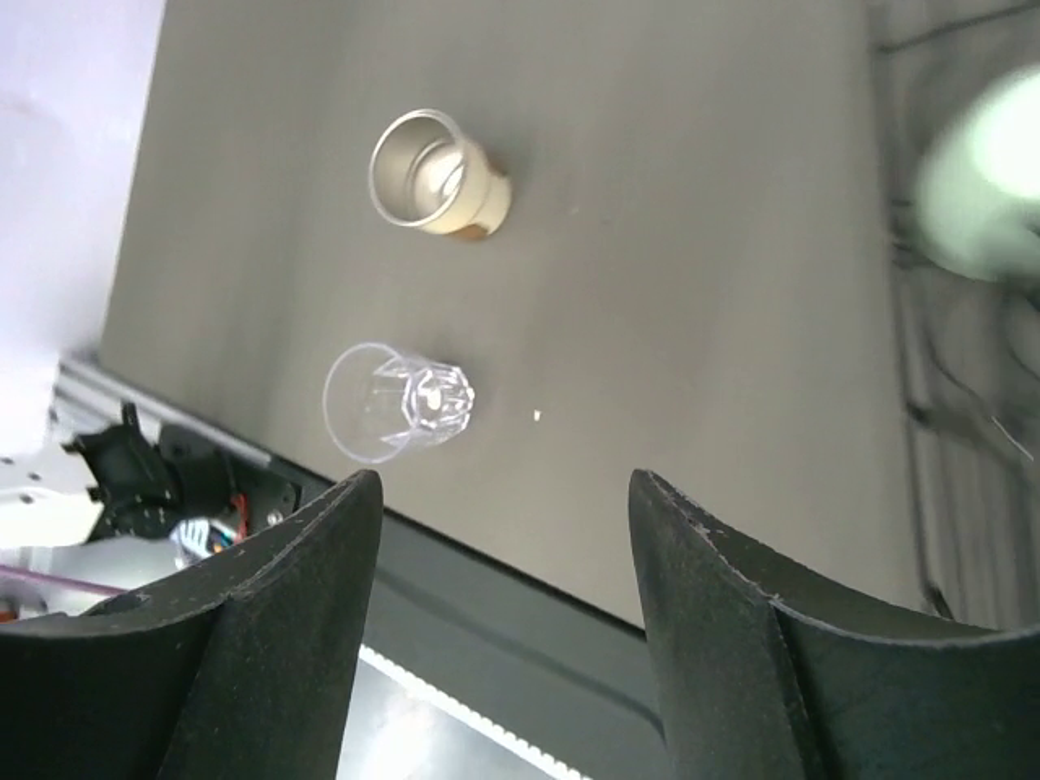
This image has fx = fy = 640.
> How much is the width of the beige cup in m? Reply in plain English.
0.102 meters or so.
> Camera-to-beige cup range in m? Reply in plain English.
Maybe 0.491 meters.
